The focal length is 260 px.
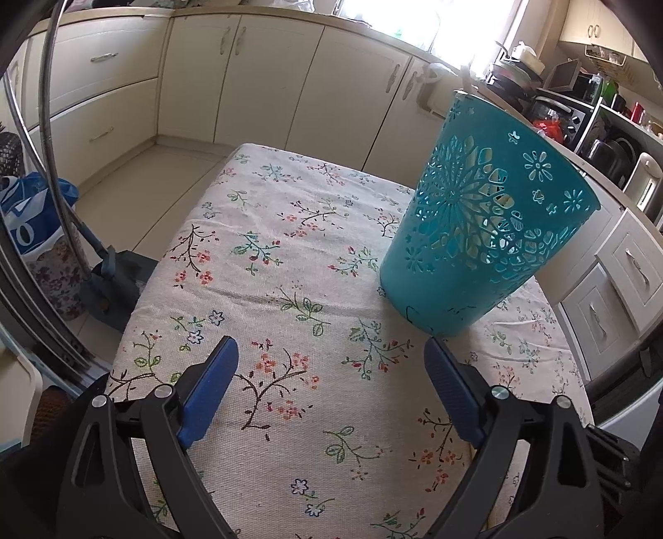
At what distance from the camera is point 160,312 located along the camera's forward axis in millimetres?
125

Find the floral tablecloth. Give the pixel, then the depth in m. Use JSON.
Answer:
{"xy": [290, 248], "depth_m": 0.200}

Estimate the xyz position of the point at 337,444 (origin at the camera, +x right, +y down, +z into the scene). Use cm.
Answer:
(0.4, 9.1, 11.1)

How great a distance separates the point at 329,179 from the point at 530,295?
13.27 inches

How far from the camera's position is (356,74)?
80.5 cm

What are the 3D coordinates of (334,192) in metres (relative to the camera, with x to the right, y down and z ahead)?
(0.006, -0.090, 0.288)

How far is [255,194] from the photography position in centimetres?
23.3

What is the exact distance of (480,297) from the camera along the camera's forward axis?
0.148m

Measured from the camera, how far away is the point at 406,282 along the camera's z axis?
0.180m

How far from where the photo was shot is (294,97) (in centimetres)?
89.7

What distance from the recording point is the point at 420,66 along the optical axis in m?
0.740

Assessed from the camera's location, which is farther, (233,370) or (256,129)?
(256,129)

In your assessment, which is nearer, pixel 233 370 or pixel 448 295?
pixel 233 370

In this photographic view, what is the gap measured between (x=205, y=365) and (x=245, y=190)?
0.625ft

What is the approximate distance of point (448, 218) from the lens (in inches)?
5.43

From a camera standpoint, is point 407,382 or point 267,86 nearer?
point 407,382

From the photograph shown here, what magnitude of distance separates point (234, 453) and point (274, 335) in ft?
0.240

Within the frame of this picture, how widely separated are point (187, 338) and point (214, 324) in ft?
0.063
